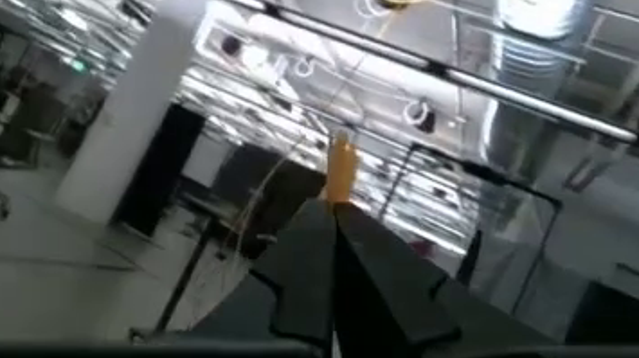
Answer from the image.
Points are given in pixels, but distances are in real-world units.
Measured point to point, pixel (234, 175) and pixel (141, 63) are 1.79 meters apart.
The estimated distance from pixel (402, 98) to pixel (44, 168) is 2.97 meters.
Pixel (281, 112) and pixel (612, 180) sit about 2.52 meters from each other.
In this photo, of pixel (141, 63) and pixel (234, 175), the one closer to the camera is pixel (234, 175).
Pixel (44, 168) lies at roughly 4.55 meters from the camera.
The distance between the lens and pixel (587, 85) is 4.25 meters.
